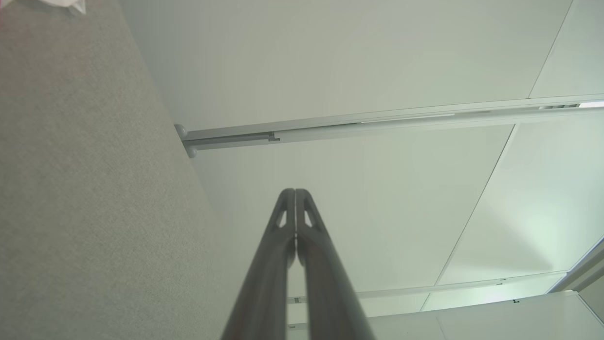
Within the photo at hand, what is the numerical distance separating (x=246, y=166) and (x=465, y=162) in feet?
2.306

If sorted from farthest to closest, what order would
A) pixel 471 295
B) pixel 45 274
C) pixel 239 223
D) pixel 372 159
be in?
pixel 471 295
pixel 239 223
pixel 372 159
pixel 45 274

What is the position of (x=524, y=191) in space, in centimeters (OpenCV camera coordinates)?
(80.6, 7.9, 86.1)

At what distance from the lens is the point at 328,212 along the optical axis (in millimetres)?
890

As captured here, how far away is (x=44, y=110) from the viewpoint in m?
0.148

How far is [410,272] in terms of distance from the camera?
115.4 centimetres

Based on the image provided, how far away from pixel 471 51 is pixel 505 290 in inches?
53.94

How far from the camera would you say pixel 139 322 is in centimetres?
22.1

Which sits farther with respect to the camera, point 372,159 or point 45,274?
point 372,159

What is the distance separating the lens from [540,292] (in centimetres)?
133.7

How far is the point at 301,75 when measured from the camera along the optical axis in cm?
58.7

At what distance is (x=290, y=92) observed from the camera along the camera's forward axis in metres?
0.613

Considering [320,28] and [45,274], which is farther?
[320,28]

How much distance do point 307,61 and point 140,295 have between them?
53.9 cm

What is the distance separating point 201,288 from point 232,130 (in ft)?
1.381

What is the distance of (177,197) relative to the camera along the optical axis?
0.324 m

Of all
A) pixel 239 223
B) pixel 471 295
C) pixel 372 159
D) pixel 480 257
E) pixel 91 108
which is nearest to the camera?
pixel 91 108

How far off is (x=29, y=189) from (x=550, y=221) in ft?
4.798

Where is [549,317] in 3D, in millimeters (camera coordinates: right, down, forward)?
(1285, 772, 1207)

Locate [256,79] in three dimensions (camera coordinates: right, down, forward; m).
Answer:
(-0.113, -0.225, 0.584)

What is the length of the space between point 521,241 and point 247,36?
1349mm

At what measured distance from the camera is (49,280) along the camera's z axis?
14.2cm

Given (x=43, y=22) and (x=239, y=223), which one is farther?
(x=239, y=223)
